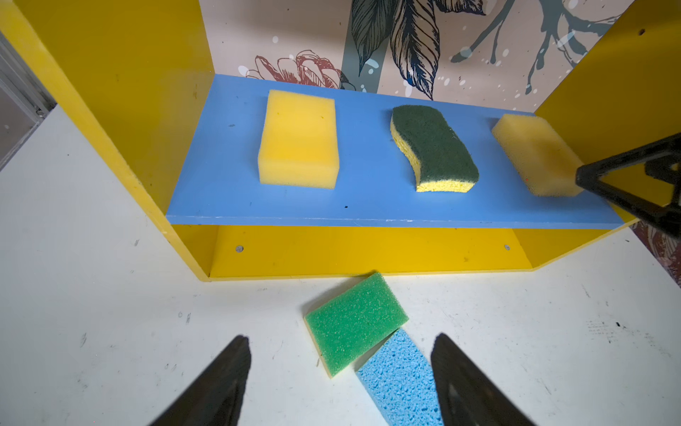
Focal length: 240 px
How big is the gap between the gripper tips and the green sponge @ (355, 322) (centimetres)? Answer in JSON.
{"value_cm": 21.3}
